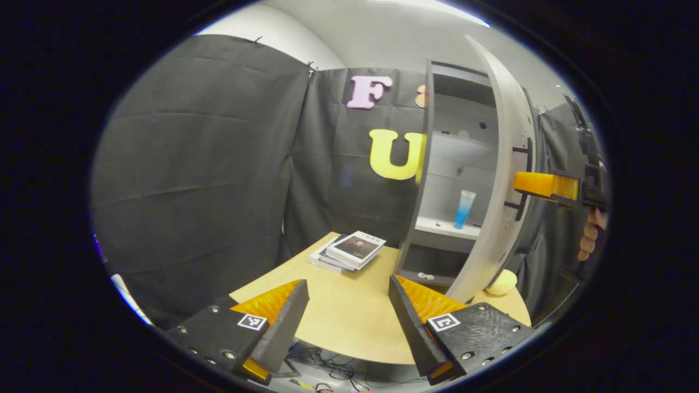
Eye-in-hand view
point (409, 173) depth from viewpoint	37.0 inches
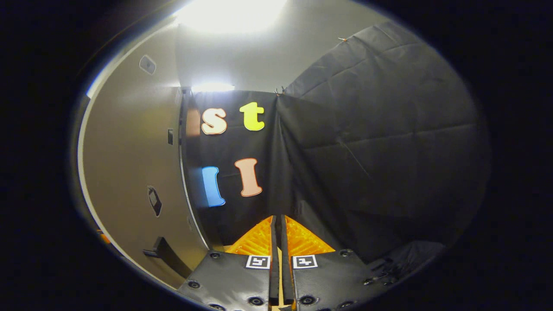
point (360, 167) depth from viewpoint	19.1 inches
